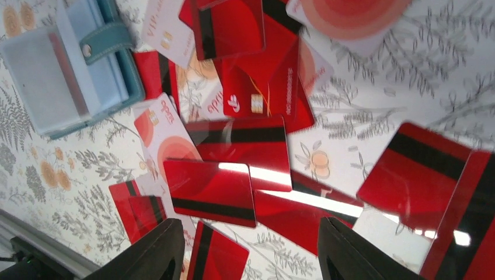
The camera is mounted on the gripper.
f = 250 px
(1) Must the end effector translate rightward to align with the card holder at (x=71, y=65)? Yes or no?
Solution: No
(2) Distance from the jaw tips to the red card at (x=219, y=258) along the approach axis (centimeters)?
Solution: 8.6
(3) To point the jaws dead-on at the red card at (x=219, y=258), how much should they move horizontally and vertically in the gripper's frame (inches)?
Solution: left by 1.2, down by 4.7
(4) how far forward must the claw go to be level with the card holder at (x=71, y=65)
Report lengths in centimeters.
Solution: 17.3
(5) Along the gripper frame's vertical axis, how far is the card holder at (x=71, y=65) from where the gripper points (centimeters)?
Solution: up by 3.6
